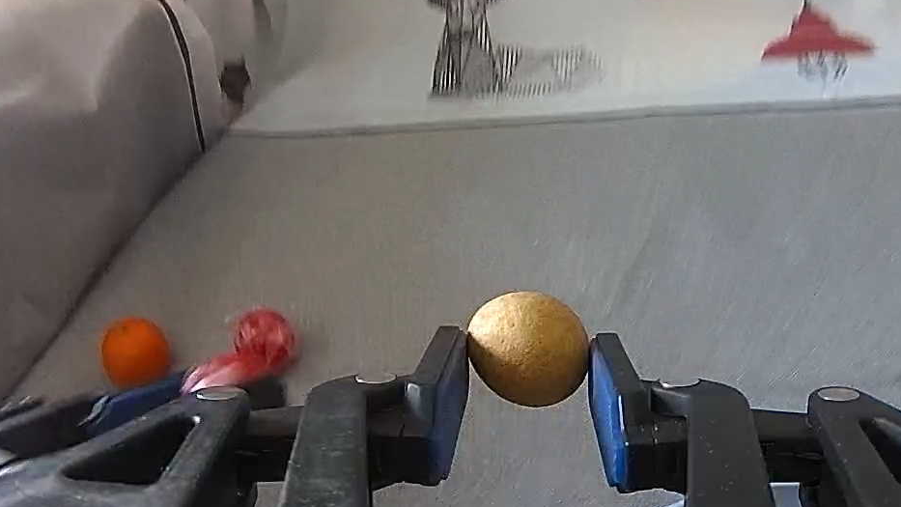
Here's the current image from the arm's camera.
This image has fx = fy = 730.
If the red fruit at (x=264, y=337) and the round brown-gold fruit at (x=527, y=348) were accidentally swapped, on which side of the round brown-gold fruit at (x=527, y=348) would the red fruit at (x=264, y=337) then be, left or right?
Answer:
right
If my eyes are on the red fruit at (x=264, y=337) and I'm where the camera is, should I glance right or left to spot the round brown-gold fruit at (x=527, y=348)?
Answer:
right
